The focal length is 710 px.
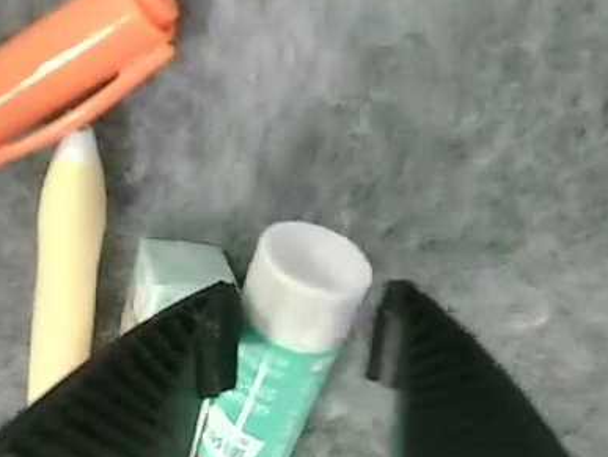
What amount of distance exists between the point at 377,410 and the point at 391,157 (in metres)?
0.058

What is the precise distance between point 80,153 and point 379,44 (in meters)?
0.050

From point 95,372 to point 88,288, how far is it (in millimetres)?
27

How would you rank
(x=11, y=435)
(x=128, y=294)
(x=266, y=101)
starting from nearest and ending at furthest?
(x=11, y=435) < (x=266, y=101) < (x=128, y=294)

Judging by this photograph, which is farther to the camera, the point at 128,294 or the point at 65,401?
the point at 128,294

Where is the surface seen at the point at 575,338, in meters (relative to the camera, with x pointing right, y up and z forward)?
(0.051, -0.021, 0.137)

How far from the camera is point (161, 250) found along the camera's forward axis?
126 mm

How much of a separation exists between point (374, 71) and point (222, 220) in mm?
38

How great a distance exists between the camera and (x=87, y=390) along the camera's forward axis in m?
0.099

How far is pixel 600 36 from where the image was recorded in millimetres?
107

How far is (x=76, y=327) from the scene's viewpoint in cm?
12.9

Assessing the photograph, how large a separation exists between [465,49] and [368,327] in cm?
5.6

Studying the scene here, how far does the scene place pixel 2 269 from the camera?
132mm

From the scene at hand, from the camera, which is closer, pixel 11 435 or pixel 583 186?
pixel 11 435

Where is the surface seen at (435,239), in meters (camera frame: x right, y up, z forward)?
(0.023, -0.002, 0.126)

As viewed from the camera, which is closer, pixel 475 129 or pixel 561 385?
pixel 475 129

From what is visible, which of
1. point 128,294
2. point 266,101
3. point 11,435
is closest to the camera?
point 11,435

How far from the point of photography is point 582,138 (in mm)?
116

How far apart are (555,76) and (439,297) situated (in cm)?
4.5

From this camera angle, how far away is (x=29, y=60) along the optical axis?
10.0 cm

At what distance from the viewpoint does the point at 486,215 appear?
0.124m

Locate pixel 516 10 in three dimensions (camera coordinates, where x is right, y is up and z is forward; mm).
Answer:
(32, 33, 105)

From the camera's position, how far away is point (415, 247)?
12.7cm
